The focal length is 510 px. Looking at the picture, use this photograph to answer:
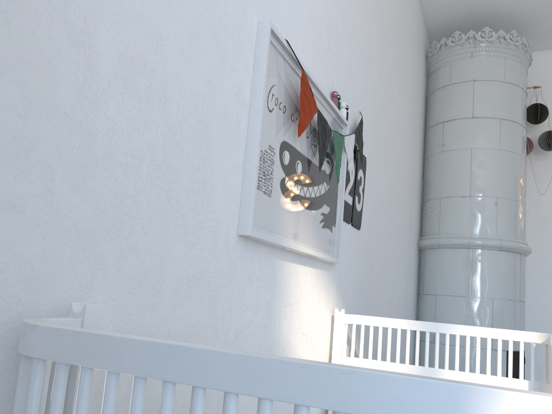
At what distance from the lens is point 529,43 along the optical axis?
365cm

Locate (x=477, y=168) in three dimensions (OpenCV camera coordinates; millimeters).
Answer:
(1350, -255, 3414)

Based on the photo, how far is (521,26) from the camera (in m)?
3.73

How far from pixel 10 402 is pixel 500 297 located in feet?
10.6

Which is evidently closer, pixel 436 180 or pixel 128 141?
pixel 128 141

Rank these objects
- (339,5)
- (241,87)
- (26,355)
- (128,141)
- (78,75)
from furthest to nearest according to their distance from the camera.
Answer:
(339,5), (241,87), (128,141), (78,75), (26,355)

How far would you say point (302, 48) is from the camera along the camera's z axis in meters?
1.43

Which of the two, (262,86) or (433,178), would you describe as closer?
(262,86)

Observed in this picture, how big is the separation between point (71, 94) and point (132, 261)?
0.84 feet

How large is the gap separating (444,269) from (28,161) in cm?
318

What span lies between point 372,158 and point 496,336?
3.14 feet

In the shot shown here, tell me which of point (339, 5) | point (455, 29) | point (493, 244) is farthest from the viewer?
point (455, 29)

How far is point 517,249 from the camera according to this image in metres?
3.32

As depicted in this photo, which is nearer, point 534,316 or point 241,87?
point 241,87

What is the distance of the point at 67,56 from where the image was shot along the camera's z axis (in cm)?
65

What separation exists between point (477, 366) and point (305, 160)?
2.81ft

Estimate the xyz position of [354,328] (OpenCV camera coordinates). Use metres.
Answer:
(0.27, 0.42, 1.75)

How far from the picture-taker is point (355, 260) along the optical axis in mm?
2009

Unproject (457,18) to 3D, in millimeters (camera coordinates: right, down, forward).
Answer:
(1306, -1358, 3695)

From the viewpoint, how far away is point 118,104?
0.74 metres

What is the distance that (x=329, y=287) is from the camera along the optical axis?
170cm

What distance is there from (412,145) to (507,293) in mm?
1134

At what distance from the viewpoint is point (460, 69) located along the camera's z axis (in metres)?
3.60
